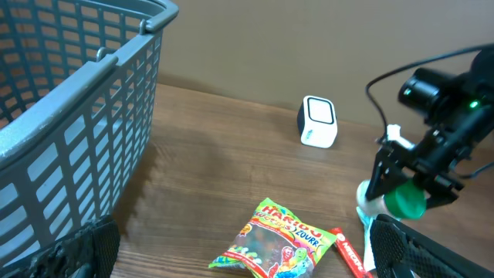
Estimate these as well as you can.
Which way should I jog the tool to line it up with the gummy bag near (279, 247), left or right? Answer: right
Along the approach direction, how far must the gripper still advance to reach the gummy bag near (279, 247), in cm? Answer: 18.7 centimeters
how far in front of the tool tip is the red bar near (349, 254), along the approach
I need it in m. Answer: 0.219 meters
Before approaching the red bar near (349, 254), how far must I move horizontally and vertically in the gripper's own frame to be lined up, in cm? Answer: right 17.0 centimeters / down 28.4 centimeters
